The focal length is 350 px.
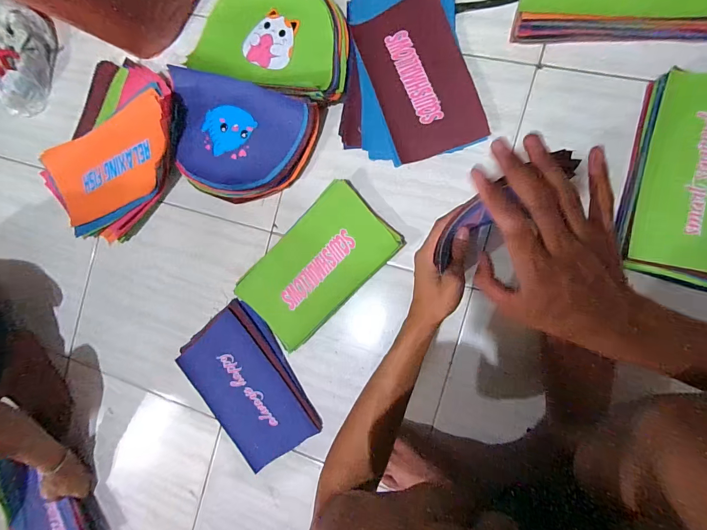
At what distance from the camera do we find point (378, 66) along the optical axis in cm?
64.1

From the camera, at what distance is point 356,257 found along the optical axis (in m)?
0.644

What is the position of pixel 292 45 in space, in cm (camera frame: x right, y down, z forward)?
(-11.4, -41.2, 64.7)

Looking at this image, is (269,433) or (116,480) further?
(116,480)

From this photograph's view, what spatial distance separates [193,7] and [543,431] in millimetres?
1059

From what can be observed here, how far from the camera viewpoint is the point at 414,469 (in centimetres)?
61.2

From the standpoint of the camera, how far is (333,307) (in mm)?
657

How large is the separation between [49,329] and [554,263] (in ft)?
3.431

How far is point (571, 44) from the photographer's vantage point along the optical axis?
58.3 cm

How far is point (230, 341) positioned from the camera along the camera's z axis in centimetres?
71.3

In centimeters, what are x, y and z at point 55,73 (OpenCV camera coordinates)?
(-70.7, -45.5, 82.0)

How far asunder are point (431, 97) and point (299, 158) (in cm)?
26.6

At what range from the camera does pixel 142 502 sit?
0.766 metres

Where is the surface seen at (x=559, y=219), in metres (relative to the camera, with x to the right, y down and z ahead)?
(0.156, -0.035, 0.263)

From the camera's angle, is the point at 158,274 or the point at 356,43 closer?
the point at 356,43

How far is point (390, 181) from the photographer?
2.101ft

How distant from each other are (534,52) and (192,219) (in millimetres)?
736

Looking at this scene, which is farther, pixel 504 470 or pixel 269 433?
pixel 269 433

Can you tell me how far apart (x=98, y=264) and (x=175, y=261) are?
185 millimetres

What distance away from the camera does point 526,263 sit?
0.273m

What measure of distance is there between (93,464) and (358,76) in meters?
1.008
